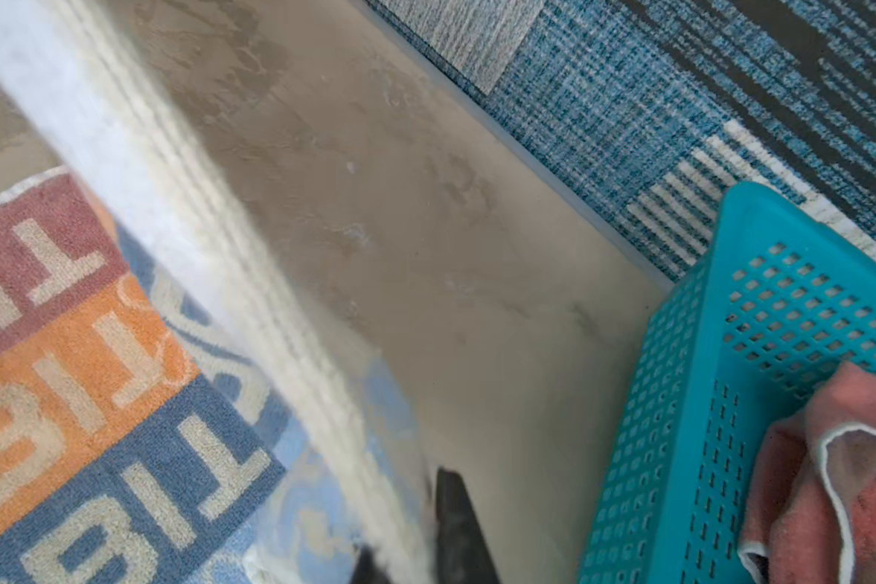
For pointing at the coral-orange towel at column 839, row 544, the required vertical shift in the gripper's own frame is down.
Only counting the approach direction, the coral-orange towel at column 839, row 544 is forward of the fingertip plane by 0.09m.
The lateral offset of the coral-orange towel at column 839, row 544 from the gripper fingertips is 0.21m right.
